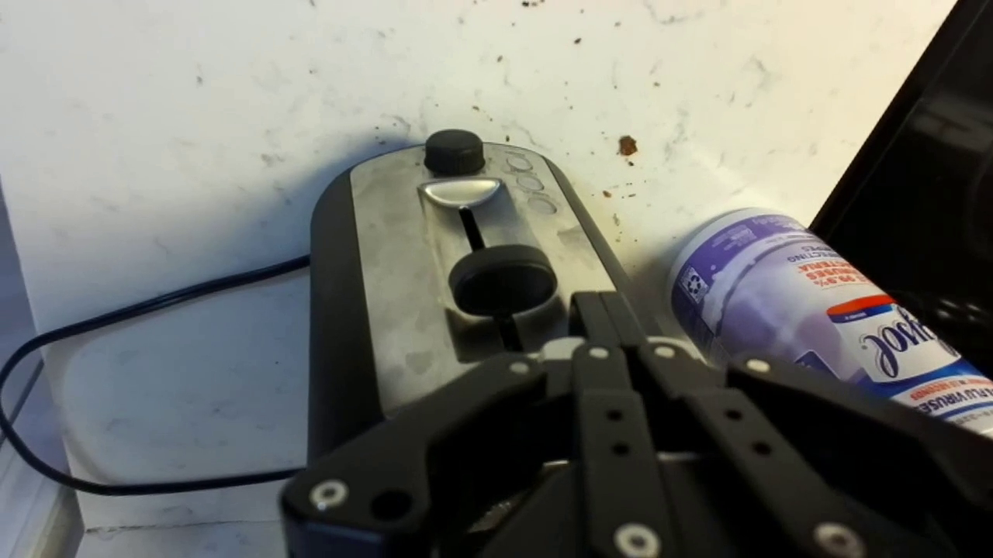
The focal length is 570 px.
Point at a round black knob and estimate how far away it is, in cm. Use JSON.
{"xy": [453, 148], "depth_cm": 26.0}
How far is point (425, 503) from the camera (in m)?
0.087
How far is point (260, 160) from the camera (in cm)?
29.2
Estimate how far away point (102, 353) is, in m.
0.342
